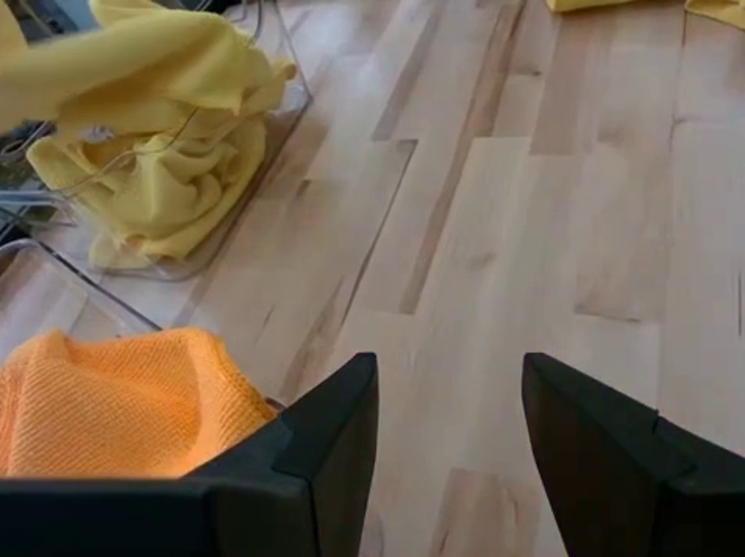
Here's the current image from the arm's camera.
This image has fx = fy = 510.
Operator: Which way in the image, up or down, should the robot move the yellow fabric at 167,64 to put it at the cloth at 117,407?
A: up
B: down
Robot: B
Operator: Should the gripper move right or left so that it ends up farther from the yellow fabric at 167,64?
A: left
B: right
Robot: B
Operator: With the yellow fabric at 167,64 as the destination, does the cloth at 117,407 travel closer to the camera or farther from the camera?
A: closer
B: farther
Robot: B
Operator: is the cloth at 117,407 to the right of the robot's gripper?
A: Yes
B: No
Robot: B
